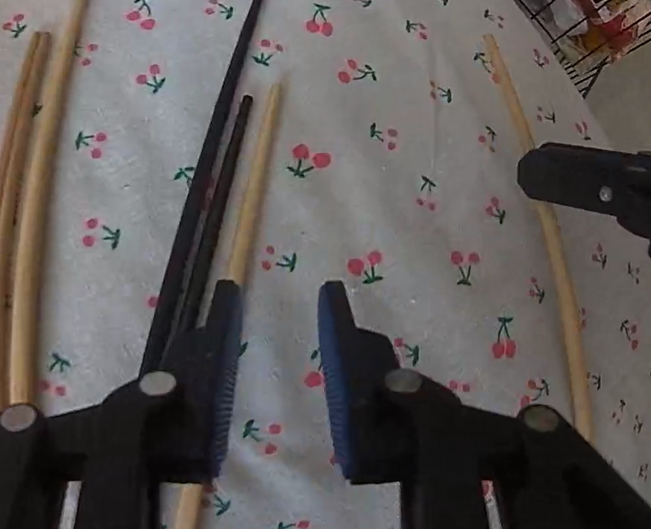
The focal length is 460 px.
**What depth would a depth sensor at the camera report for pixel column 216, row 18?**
6.3 inches

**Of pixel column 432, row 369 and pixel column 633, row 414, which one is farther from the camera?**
pixel column 633, row 414

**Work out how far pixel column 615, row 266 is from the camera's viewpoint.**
8.0 inches

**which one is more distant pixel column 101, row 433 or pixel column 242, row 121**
pixel column 242, row 121

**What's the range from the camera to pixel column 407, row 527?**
2.4 inches

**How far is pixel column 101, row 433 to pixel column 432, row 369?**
5.0 inches

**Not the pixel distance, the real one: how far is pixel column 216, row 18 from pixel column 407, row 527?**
7.1 inches

